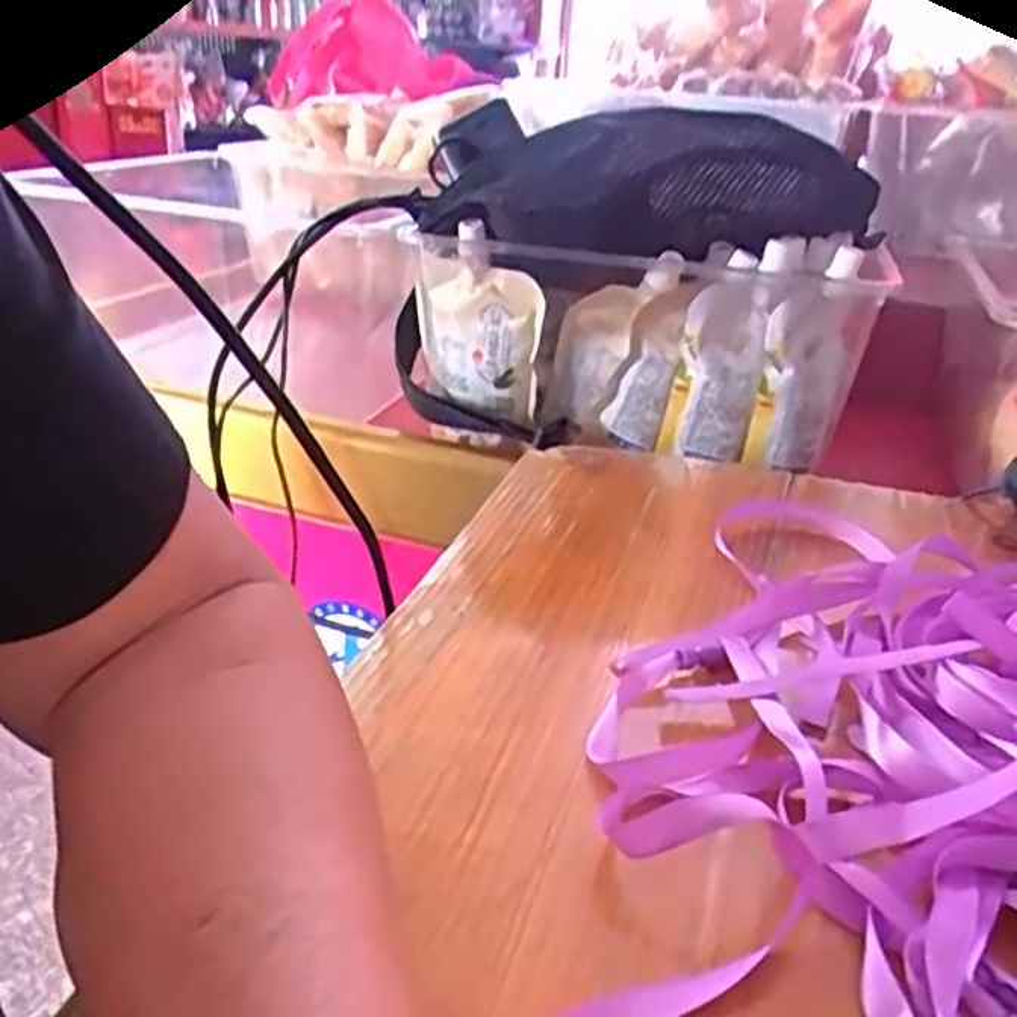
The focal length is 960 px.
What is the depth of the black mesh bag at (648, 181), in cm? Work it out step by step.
Edges: (443, 159), (878, 187)
True size ≈ 26.6 cm
Size in pixels = √((878 − 443)² + (187 − 159)²) = 436 px
Depth = focal length × true size ÷ size in pixels = 960 × 26.6 ÷ 436 = 58.6 cm
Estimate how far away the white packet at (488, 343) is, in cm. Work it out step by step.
Edges: (479, 243), (480, 410)
True size ≈ 10.6 cm
Size in pixels = √((480 − 479)² + (410 − 243)²) = 167 px
Depth = focal length × true size ÷ size in pixels = 960 × 10.6 ÷ 167 = 60.9 cm
